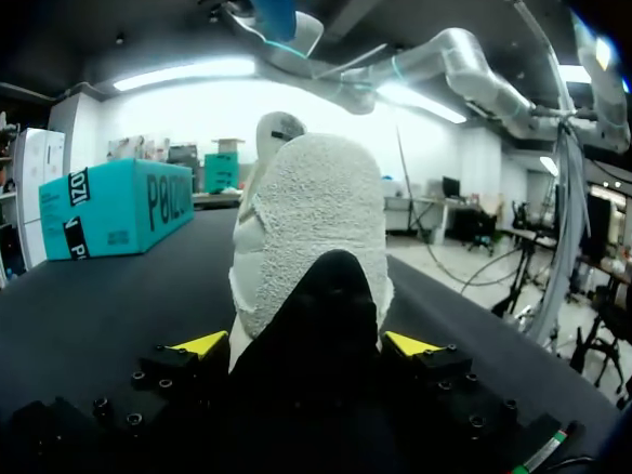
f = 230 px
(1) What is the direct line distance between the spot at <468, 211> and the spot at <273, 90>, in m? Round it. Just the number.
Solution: 3.8
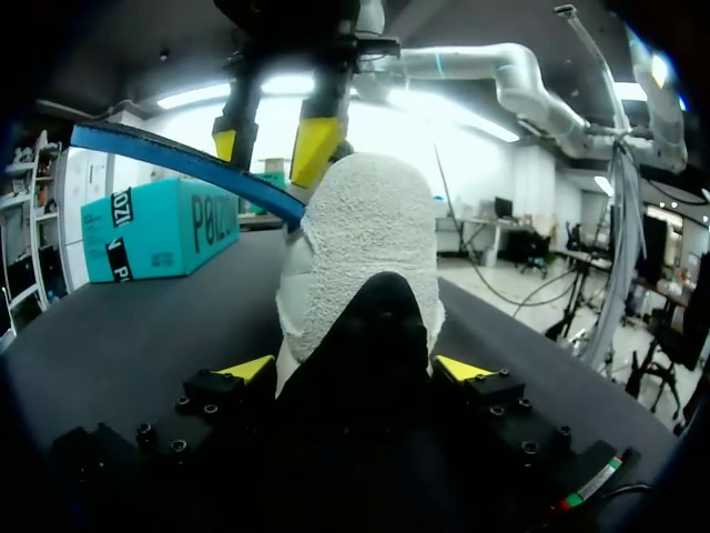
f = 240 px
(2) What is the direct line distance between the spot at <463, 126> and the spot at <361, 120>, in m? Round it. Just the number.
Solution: 1.9
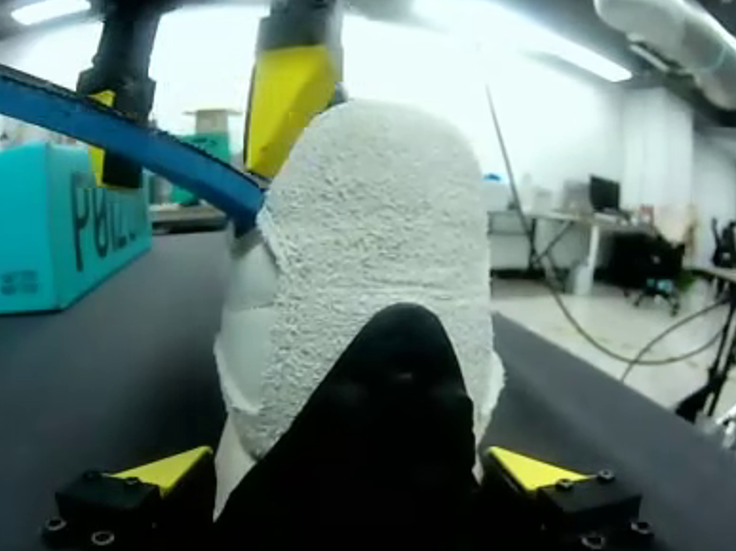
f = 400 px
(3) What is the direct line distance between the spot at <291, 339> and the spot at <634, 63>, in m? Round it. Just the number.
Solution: 5.0
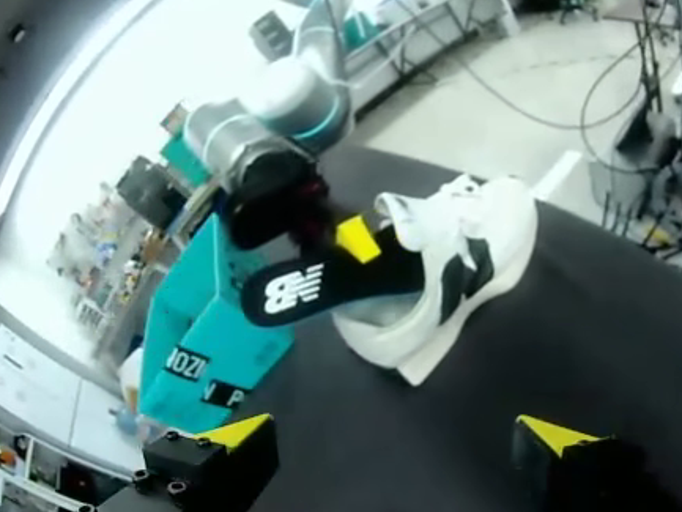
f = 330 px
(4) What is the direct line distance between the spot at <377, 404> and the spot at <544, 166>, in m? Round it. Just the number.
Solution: 1.6
